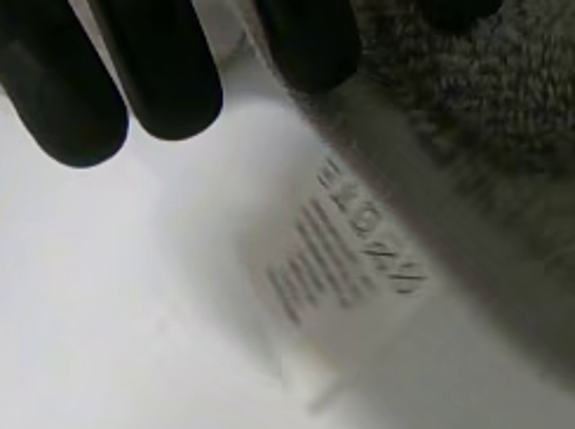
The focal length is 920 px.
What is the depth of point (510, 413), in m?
0.127
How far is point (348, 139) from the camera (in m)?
0.185
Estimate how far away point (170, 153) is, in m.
0.247
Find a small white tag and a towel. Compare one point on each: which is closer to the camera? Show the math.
Small white tag: pixel (339, 277), depth ≈ 16.8 cm
Towel: pixel (548, 148), depth ≈ 14.5 cm
Comparison: 14.5 < 16.8
Closer: towel
